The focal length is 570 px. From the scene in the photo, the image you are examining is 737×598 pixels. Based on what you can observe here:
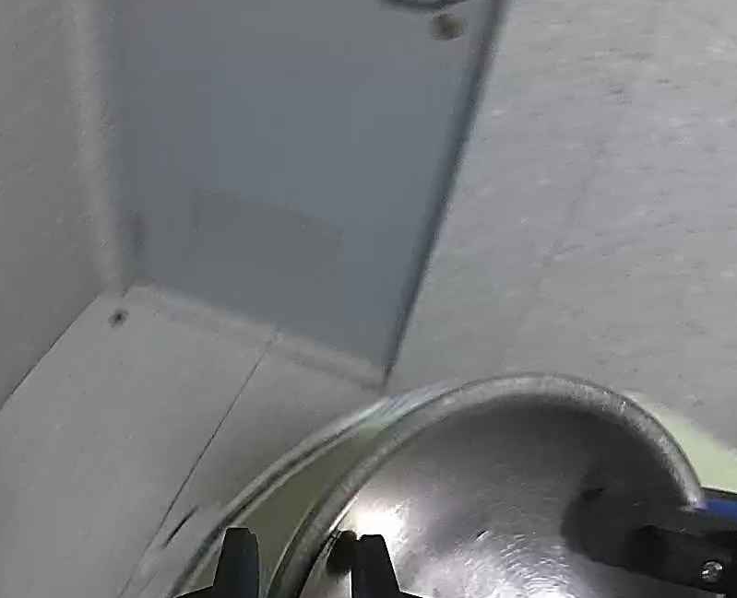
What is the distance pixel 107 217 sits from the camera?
53.23 inches

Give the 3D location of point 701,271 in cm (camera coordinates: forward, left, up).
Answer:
(83.6, -55.4, 6.6)

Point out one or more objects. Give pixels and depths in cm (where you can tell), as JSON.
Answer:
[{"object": "shiny steel bowl", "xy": [493, 590], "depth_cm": 13.7}, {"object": "grey door", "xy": [302, 83]}]

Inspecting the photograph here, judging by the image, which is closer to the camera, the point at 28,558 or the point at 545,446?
the point at 545,446

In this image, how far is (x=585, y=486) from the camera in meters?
0.140

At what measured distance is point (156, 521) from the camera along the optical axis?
1.145m

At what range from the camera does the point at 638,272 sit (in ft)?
2.919

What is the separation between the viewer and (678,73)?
2.209 feet

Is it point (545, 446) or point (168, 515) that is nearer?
point (545, 446)

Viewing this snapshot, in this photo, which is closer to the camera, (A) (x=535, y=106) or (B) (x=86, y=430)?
(A) (x=535, y=106)

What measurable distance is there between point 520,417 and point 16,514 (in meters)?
1.327

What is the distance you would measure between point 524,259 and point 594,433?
860 millimetres

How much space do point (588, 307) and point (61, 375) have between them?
129.7 centimetres

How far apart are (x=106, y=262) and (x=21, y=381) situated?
15.93 inches

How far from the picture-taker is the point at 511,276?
99.8cm

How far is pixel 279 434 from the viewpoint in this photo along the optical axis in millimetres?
1405

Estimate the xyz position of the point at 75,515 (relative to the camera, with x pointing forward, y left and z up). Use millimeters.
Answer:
(1102, 662, -479)

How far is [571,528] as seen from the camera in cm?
14.0
